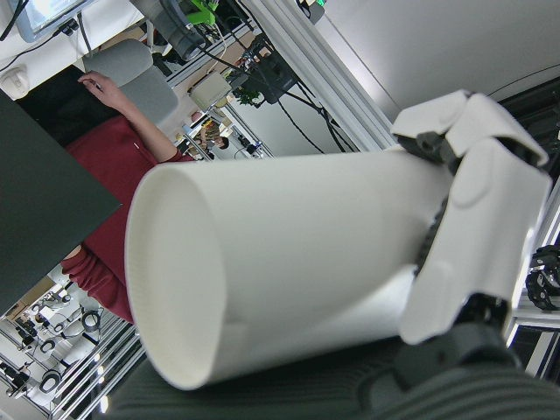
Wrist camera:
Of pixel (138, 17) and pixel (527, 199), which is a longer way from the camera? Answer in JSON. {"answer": "pixel (138, 17)"}
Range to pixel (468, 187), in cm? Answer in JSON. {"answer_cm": 9.1}
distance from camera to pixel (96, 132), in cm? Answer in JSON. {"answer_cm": 120.4}
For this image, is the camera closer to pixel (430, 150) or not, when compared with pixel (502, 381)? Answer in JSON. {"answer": false}
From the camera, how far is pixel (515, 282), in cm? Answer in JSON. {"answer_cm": 8.7}
